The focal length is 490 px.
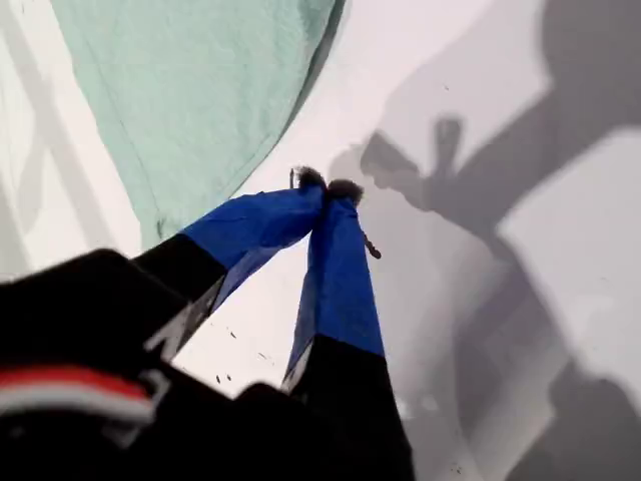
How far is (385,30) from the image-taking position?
17.0cm

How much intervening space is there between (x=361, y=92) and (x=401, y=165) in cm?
3.1

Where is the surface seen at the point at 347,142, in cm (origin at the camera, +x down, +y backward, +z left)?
(-3.8, -19.0, -1.1)

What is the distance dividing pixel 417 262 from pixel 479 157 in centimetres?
4.4

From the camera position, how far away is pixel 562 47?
13.7cm

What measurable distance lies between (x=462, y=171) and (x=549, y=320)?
0.054m

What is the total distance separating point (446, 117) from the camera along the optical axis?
16.2cm

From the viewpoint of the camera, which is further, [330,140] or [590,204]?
[330,140]

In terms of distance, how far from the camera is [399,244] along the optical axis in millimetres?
185

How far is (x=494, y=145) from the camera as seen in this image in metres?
0.154

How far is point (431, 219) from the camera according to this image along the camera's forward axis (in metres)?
0.173

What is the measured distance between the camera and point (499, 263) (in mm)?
161

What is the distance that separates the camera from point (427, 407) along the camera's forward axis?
192 mm

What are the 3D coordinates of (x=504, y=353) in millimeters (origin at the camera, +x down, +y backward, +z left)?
(38, -168, -63)

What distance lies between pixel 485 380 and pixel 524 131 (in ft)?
0.283

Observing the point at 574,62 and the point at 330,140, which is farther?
the point at 330,140

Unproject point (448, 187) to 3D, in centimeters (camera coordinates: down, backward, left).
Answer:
(-1.8, -16.6, -4.4)

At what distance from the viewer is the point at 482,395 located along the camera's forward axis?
0.578 ft

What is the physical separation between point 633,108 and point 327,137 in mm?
103

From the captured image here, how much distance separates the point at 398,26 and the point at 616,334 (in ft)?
0.388
